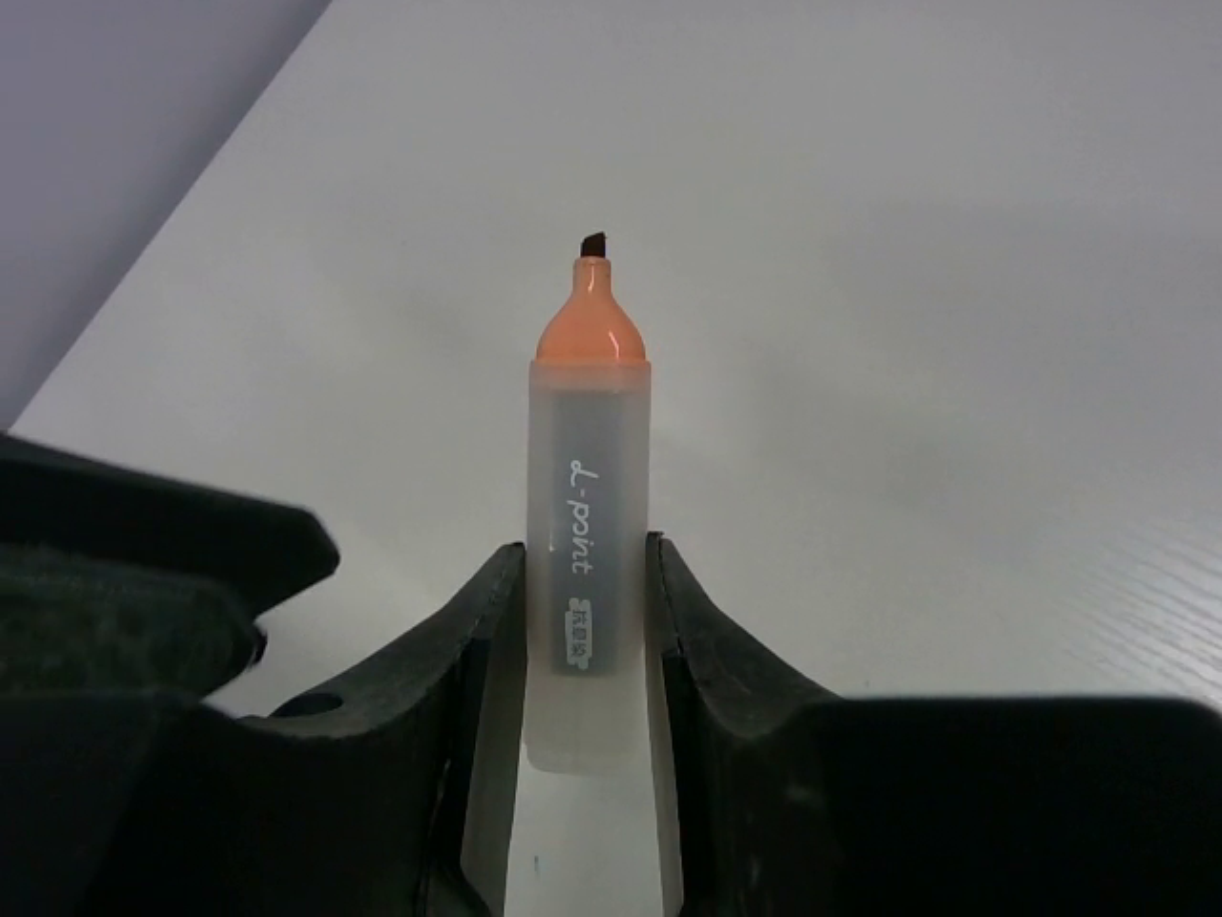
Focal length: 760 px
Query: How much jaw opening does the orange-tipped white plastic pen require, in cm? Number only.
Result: 2
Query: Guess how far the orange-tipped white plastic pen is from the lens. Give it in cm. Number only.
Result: 14
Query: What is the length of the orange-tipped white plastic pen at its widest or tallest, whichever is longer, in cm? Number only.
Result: 10
